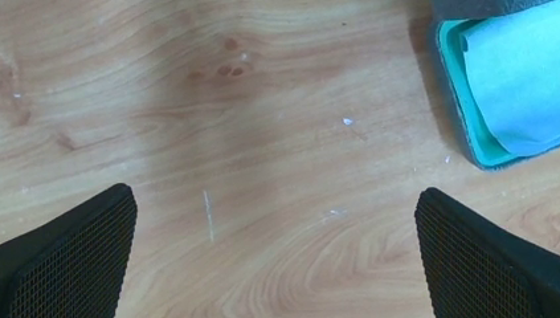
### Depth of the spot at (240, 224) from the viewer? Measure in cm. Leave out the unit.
24.8

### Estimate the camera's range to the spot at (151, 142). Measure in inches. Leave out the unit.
9.3

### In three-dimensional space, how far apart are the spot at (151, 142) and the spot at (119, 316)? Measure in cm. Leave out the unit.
7.9

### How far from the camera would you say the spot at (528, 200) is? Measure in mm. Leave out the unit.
258

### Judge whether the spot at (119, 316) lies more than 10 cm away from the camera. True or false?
True

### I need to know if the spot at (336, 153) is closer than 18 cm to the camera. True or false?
False

